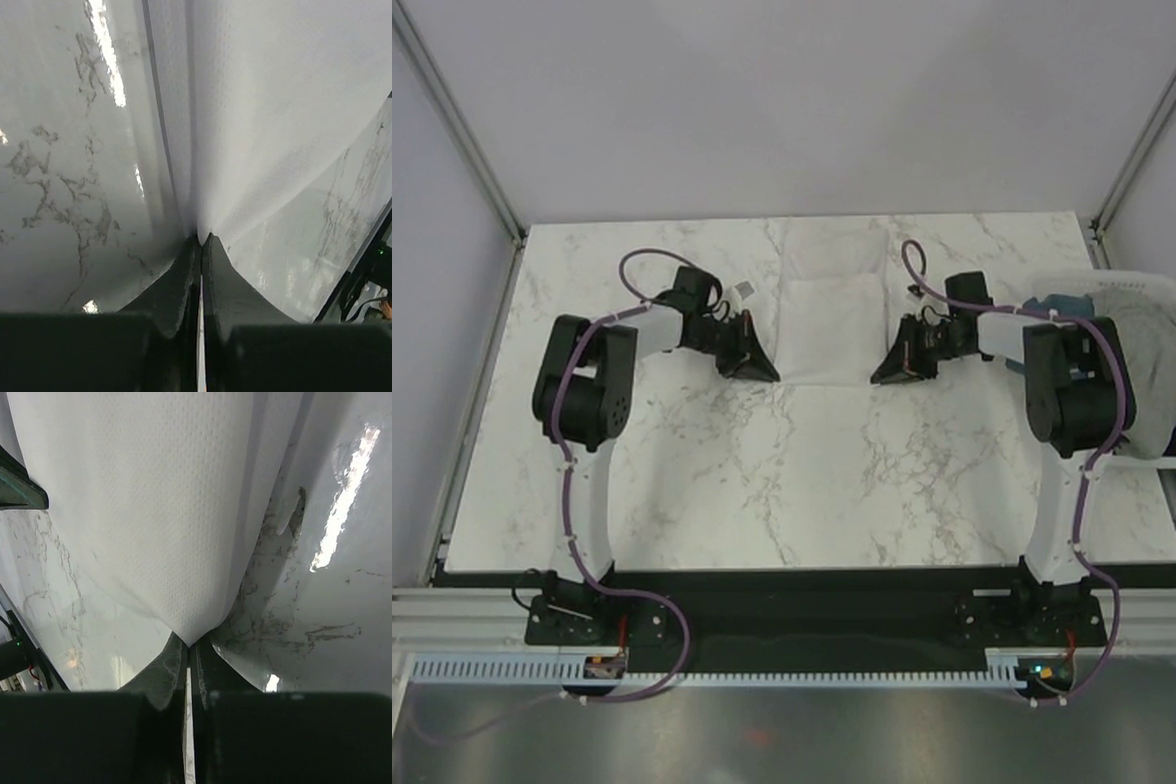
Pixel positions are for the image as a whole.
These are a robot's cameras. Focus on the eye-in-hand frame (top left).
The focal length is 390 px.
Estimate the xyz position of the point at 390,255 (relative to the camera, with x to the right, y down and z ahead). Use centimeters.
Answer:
(28.9, 8.9, 56.9)

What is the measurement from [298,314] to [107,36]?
1.108ft

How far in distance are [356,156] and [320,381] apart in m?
0.308

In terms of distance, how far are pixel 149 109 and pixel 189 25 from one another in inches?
0.95

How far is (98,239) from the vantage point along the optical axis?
0.361ft

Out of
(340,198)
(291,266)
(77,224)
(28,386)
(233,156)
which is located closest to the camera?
(28,386)

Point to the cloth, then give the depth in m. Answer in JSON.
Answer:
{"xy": [279, 84], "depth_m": 0.142}

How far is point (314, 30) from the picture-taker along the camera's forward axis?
0.144 metres

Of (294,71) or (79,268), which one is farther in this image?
(294,71)

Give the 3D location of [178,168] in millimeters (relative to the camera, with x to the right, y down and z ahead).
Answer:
(-6, -9, 124)

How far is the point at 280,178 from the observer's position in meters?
0.170

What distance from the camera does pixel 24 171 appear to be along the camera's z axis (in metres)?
0.084

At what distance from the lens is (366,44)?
0.177 m

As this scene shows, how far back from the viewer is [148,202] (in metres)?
0.121

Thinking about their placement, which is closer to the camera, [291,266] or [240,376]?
[240,376]

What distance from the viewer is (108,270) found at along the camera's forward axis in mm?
119

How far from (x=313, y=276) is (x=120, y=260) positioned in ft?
0.894

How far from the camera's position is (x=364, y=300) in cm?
64.4
